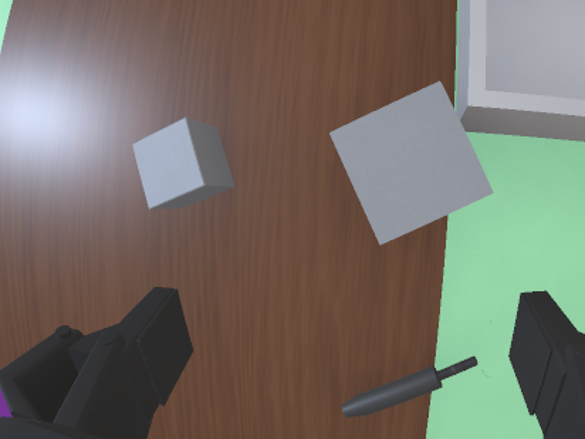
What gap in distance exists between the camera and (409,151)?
4.16 inches

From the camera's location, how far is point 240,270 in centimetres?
15.6

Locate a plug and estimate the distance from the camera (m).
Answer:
(402, 389), 0.133 m

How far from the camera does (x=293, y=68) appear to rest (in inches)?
5.75

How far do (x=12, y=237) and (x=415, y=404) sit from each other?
0.199m

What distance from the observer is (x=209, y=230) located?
0.519 ft

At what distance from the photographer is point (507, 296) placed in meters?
0.132

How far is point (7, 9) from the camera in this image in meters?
0.198

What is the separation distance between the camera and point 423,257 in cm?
13.7

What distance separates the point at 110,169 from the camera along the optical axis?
17.1 cm

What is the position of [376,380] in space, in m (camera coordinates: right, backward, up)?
(0.028, -0.143, -0.056)

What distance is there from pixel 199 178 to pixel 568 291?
12.6 cm

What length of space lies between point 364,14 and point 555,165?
84 millimetres

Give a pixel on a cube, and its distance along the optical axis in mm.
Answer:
(182, 165), 135 mm

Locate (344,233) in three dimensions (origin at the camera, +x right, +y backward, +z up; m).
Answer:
(0.017, -0.144, -0.005)
